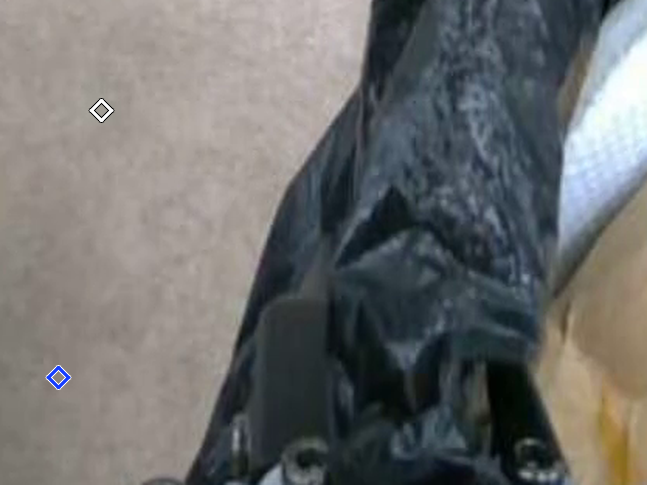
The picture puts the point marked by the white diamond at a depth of 56.5 centimeters.
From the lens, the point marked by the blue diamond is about 46.6 centimeters away.
